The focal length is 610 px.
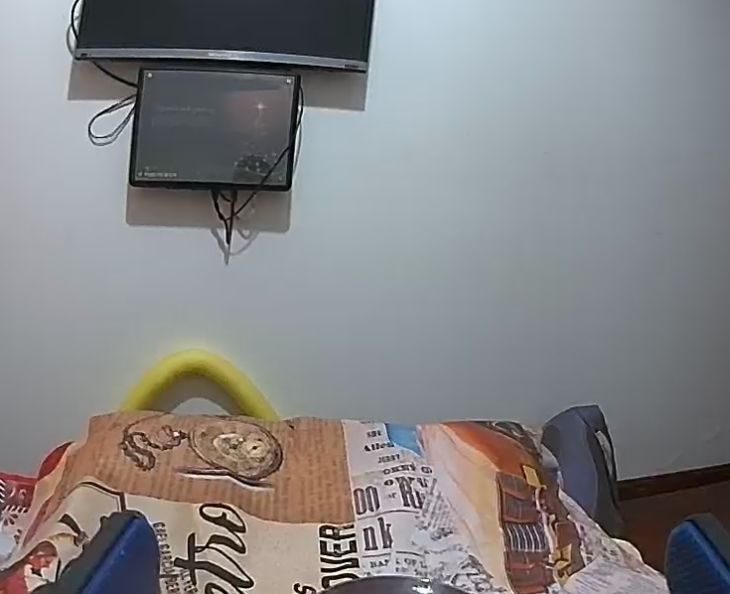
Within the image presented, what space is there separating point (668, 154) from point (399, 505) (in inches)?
62.03

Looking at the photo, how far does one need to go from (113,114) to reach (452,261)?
97.2 centimetres

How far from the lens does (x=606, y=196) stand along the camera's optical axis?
1.727 meters

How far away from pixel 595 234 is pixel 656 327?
0.407 meters

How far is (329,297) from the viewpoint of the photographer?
158.9 centimetres

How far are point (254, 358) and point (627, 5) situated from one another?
60.73 inches

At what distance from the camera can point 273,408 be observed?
159.9 cm

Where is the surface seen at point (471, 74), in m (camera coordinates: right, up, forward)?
(0.280, 0.609, 1.575)

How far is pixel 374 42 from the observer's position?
4.934 ft

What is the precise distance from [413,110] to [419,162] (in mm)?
139

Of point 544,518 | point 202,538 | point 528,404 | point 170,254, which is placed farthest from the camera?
point 528,404

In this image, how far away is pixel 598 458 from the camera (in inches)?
62.37

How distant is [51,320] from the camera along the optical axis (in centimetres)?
142.4

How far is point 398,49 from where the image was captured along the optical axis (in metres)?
1.521

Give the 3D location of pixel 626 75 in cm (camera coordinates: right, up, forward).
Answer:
(78.9, 69.8, 168.0)

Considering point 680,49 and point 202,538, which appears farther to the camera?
point 680,49

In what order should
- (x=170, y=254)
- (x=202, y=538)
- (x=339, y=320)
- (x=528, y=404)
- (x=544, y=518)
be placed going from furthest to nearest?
(x=528, y=404) > (x=339, y=320) > (x=170, y=254) > (x=544, y=518) > (x=202, y=538)

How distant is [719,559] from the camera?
85 mm

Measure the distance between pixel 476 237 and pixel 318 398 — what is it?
61.3 cm

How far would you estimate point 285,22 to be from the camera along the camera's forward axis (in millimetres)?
1381

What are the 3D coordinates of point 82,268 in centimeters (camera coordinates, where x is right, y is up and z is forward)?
(-71.2, 8.0, 142.6)

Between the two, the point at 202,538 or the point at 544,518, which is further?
the point at 544,518
